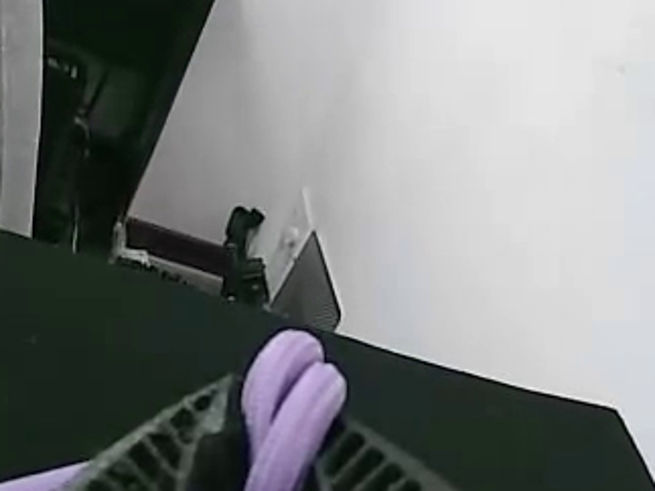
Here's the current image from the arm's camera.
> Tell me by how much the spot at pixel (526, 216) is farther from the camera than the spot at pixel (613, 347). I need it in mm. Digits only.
208
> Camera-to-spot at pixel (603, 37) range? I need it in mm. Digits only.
1055
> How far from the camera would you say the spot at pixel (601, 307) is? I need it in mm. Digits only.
931
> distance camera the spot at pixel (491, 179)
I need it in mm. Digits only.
1211
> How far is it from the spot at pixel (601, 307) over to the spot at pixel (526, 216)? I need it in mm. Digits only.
205
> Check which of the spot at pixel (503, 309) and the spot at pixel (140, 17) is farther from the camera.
spot at pixel (140, 17)
